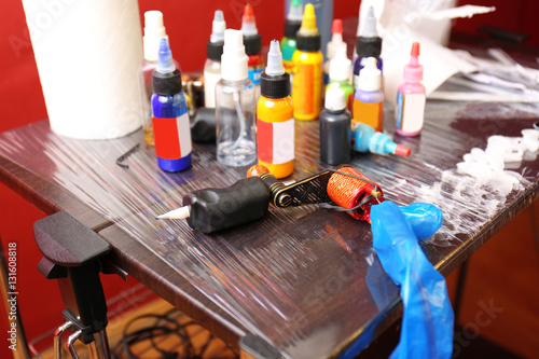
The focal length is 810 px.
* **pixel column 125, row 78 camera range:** 76.4 centimeters
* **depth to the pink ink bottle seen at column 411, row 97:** 77.2 centimeters
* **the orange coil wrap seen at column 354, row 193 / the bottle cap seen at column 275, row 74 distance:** 12.1 centimeters
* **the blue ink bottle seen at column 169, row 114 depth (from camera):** 69.8 centimeters
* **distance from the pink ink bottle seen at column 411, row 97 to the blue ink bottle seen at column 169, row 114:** 23.5 centimeters
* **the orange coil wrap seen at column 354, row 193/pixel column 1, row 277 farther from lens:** Pixel column 1, row 277
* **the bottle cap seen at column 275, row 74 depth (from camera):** 67.4 centimeters
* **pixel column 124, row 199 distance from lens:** 68.1 centimeters
